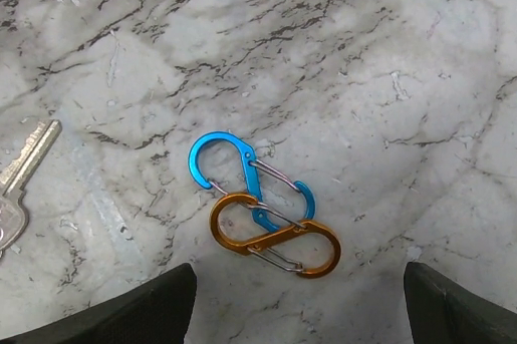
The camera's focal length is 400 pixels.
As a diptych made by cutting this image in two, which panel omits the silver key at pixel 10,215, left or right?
right
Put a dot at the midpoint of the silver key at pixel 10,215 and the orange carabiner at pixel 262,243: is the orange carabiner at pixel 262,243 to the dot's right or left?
right
